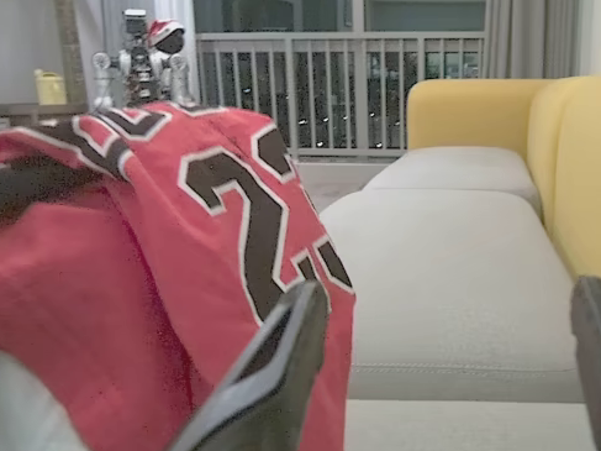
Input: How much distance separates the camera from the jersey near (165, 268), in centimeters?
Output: 22.4 centimeters, roughly.
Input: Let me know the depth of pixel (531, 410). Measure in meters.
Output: Looks like 0.510 meters.
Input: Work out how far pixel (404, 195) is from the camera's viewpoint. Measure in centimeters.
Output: 153.7 centimeters.
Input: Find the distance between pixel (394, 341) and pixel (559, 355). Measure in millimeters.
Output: That's roughly 195 millimeters.
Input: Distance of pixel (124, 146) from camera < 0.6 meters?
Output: yep
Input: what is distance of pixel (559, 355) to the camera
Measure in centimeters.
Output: 68.4 centimeters or so.
